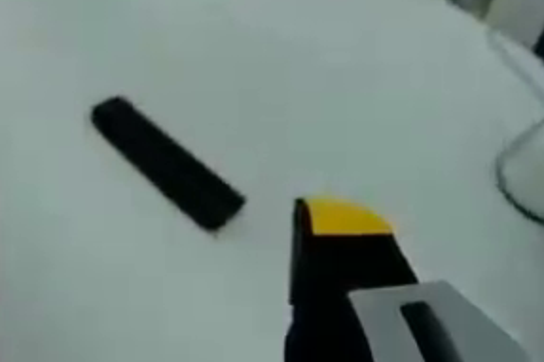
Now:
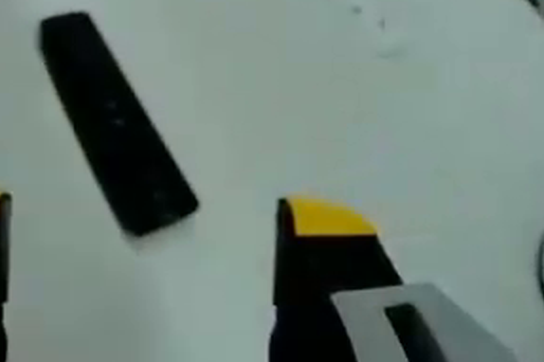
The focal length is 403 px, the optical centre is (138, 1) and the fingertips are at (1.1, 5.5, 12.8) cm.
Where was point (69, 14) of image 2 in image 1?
[102, 97]
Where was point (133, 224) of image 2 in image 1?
[203, 221]
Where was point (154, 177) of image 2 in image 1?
[192, 182]
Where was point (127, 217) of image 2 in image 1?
[197, 216]
